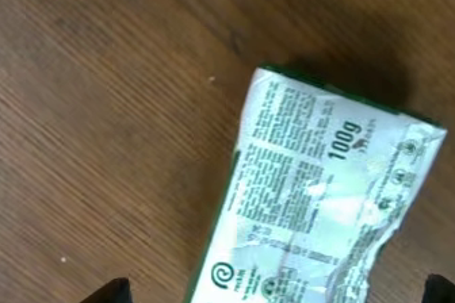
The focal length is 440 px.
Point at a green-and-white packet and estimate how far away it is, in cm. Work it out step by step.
Location: (308, 245)
Opposite edges: (222, 204), (376, 256)
Size in the image = sqrt((376 - 222)^2 + (256 - 204)^2) = 163 px
True size: about 4.6 cm
Depth = focal length * true size / size in the image = 440 * 4.6 / 163 = 12.4 cm
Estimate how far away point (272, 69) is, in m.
0.117
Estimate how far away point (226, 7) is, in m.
0.140
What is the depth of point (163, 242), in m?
0.153
